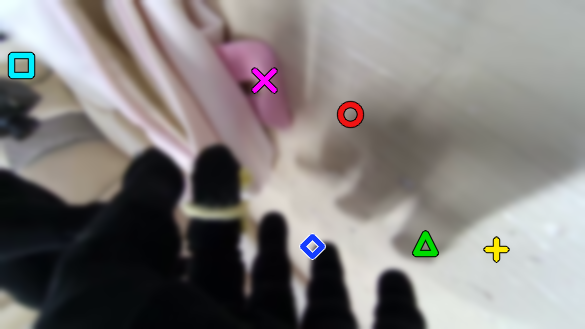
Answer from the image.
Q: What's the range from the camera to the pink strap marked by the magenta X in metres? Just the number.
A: 0.147
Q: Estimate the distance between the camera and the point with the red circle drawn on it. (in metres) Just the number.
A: 0.117
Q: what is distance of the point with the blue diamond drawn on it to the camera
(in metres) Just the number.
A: 0.324
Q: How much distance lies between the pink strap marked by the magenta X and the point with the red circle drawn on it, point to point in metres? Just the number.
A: 0.059
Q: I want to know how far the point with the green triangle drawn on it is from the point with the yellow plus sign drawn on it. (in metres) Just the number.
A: 0.035
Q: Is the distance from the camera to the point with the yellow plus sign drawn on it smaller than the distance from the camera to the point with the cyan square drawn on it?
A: yes
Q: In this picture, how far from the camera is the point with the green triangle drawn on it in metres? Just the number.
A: 0.133
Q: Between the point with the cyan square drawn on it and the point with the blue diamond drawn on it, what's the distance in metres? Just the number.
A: 0.987
